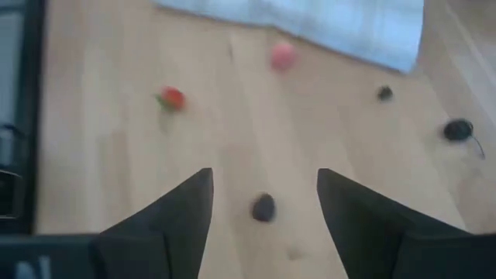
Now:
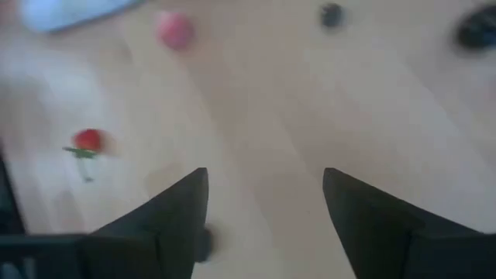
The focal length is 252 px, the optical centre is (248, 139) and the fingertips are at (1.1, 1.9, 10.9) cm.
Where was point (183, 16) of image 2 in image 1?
[293, 51]
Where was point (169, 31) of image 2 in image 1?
[283, 55]
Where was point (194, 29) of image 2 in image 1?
[294, 62]
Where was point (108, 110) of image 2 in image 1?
[198, 82]
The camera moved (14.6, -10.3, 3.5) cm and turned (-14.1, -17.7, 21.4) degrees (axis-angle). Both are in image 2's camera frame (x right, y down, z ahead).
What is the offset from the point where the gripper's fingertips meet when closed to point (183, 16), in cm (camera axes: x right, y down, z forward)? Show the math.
Same point in image 1: (293, 51)
Lens distortion: small
With the camera's turn undone = (293, 51) rotated by (14.1, 17.7, -21.4) degrees = (333, -69)
Parallax in x = 333 - 183 = 150 px
Pixels from centre = 333 - 248 = 85 px
Depth = (focal length · move right - pixels from centre · move ahead) / parallax = (252 · 14.6 - 85 · 3.5) / 150 = (3679.2 - 297.5) / 150 = 3381.7 / 150 = 22.5 cm
Right of the camera ≈ -5.9 cm
Down from the camera ≈ -11.1 cm
Offset = (right, down, depth) - fingertips = (-5.9, -11.1, 22.5) - (1.1, 1.9, 10.9) = (-7.0, -13.0, 11.6) cm
Would closing now pinch that exact spot? no
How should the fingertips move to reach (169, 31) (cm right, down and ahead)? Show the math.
Same point in image 1: (283, 55)
Lens distortion: small
With the camera's turn undone = (283, 55) rotated by (14.1, 17.7, -21.4) degrees = (322, -57)
Parallax in x = 322 - 169 = 153 px
Pixels from centre = 322 - 248 = 74 px
Depth = (focal length · move right - pixels from centre · move ahead) / parallax = (252 · 14.6 - 74 · 3.5) / 153 = (3679.2 - 259) / 153 = 3420.2 / 153 = 22.4 cm
Right of the camera = (x - centre x) · depth / focal length = (169 - 248) · 22.4 / 252 = -7.0 cm
Down from the camera = (y - centre y) · depth / focal length = (31 - 139) · 22.4 / 252 = -9.6 cm
Offset = (right, down, depth) - fingertips = (-7.0, -9.6, 22.4) - (1.1, 1.9, 10.9) = (-8.1, -11.5, 11.5) cm
Would closing now pinch that exact spot? no
